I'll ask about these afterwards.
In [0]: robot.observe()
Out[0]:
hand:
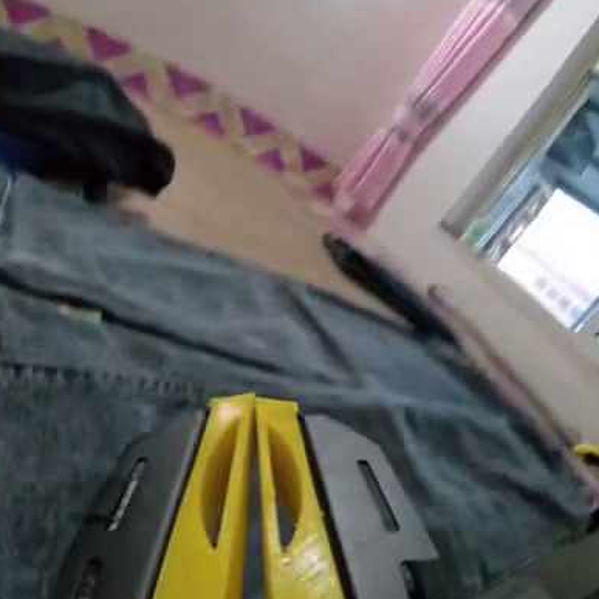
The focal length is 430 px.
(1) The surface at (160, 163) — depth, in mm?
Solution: 651 mm
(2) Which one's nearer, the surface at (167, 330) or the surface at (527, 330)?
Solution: the surface at (167, 330)
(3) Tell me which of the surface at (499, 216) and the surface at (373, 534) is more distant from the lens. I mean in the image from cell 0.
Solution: the surface at (499, 216)
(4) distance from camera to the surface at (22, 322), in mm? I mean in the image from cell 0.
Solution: 293 mm
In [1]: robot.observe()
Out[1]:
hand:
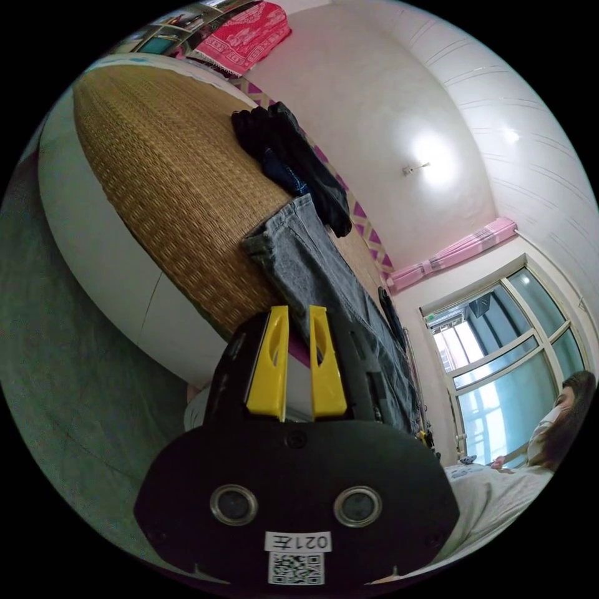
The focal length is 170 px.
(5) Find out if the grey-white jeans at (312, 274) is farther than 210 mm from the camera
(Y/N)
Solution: Y
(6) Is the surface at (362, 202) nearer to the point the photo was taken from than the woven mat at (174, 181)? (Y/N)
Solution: N
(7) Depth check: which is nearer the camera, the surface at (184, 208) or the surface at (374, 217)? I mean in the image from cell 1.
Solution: the surface at (184, 208)
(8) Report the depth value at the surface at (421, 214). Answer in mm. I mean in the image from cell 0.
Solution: 2726 mm
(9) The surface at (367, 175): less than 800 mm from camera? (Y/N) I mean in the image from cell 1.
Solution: N
